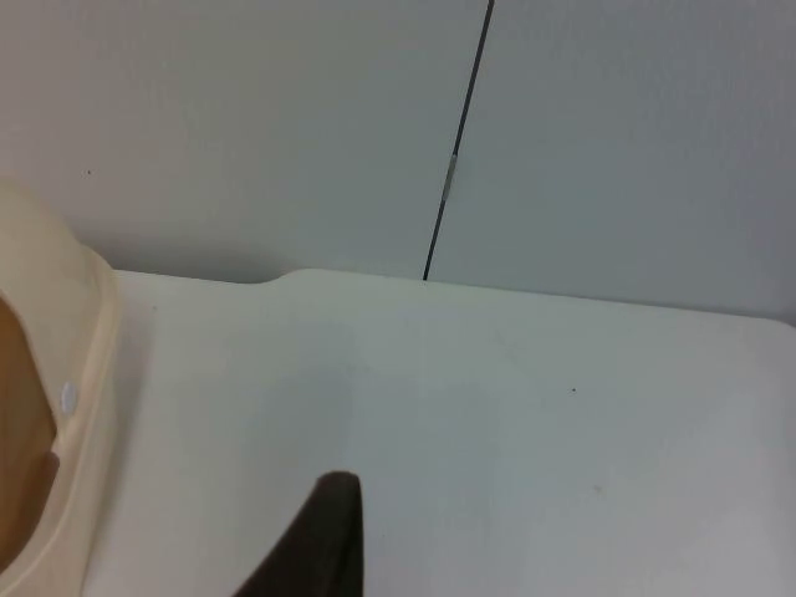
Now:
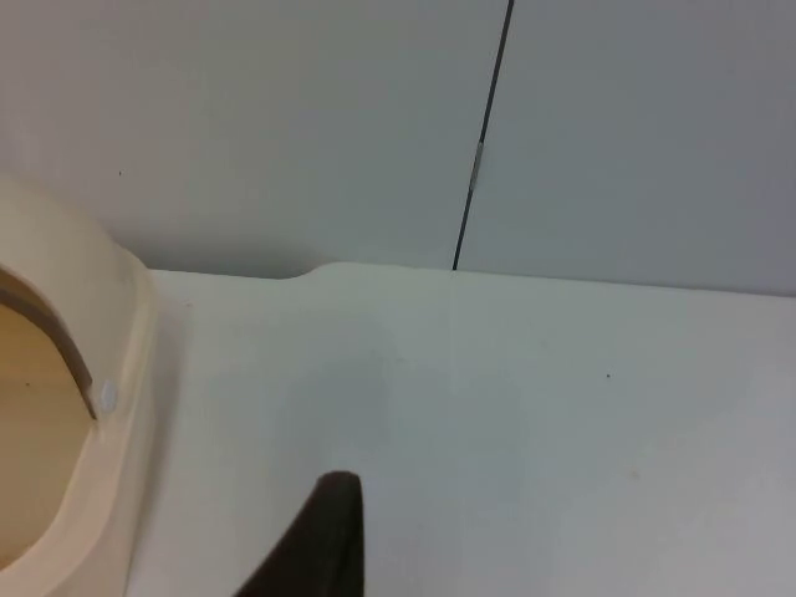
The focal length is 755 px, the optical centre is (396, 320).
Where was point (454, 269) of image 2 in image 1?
[425, 279]
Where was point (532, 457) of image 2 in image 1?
[498, 468]
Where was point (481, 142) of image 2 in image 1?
[455, 153]
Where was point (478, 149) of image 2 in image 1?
[451, 160]
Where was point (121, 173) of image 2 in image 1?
[88, 172]
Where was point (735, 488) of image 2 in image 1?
[696, 502]
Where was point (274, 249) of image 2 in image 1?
[243, 253]
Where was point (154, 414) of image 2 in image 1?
[115, 418]
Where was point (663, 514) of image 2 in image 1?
[625, 527]
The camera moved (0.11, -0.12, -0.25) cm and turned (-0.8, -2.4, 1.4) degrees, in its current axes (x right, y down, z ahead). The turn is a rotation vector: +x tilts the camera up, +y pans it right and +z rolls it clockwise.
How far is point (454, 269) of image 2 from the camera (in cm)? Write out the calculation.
In image 1: (425, 279)
Lens distortion: small
Corrected for the turn = (425, 279) rotated by (0.8, 2.4, -1.4) degrees = (456, 267)
Shift in x = 456 - 454 = 2 px, too small to triangulate
Depth ≈ 70.6 cm
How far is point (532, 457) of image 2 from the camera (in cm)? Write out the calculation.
In image 1: (498, 468)
Lens distortion: small
Corrected for the turn = (498, 468) rotated by (0.8, 2.4, -1.4) degrees = (534, 455)
Shift in x = 534 - 532 = 2 px, too small to triangulate
Depth ≈ 57.6 cm
